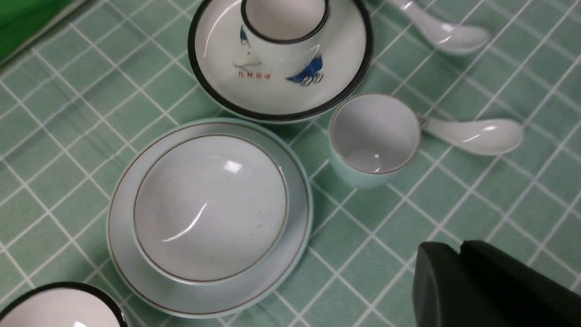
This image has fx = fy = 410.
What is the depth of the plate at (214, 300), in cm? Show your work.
Actual span ≈ 18.2 cm
Edges: (120, 273), (301, 164)
Span in the image = √((301 − 120)² + (273 − 164)²) = 211 px
Distance from the camera = focal length × actual span ÷ span in the image = 410 × 18.2 ÷ 211 = 35.4 cm
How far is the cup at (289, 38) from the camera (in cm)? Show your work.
Actual span ≈ 6.4 cm
Edges: (247, 38), (320, 38)
Span in the image = 320 − 247 = 73 px
Distance from the camera = focal length × actual span ÷ span in the image = 410 × 6.4 ÷ 73 = 35.9 cm
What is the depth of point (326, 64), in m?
0.431
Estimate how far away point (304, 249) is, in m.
0.374
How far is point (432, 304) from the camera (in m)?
0.098
